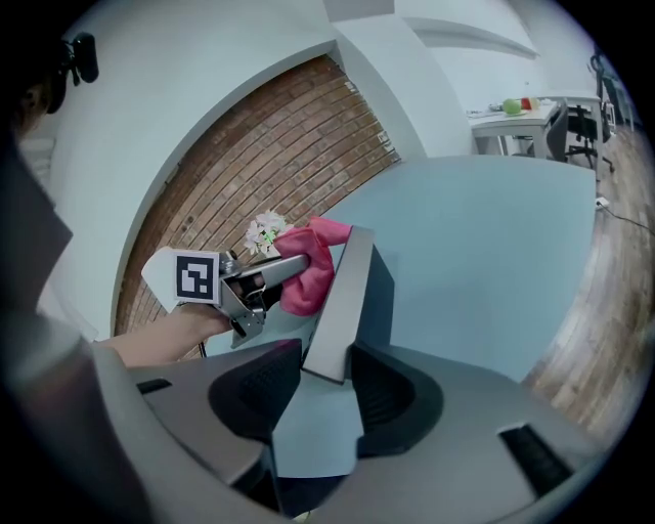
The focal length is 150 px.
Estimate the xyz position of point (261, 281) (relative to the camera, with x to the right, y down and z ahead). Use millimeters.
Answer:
(-88, 29, 197)

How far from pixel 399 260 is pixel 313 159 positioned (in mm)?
639

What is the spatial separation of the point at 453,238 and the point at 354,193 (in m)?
0.562

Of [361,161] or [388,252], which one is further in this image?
[361,161]

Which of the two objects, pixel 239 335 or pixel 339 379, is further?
pixel 239 335

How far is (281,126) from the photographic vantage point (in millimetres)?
544

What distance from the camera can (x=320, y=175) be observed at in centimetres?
67.4

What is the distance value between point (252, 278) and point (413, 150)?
2.715ft

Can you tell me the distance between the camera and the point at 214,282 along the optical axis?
0.517ft

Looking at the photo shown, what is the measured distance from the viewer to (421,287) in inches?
7.17

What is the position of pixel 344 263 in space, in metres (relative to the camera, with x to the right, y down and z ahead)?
(0.015, 0.003, 0.132)

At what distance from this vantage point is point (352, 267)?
13.1 cm

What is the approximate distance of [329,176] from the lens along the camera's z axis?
2.241 ft

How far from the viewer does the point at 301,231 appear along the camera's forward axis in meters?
0.211

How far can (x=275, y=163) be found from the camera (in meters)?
0.611

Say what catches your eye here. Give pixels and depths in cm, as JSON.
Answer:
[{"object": "cloth", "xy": [308, 265], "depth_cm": 22.8}]

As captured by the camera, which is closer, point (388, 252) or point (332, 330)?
point (332, 330)

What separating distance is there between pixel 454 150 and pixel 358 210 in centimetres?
62.9
